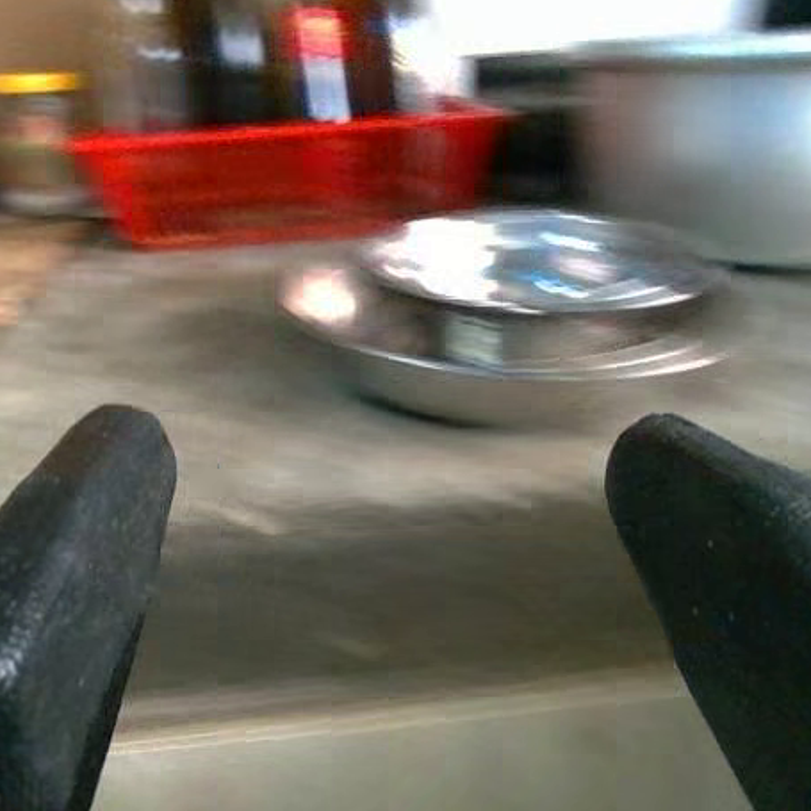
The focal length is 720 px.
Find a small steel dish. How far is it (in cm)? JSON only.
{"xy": [519, 286], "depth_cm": 37.0}
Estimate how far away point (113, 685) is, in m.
0.075
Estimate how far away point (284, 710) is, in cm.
27.4
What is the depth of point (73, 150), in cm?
49.2
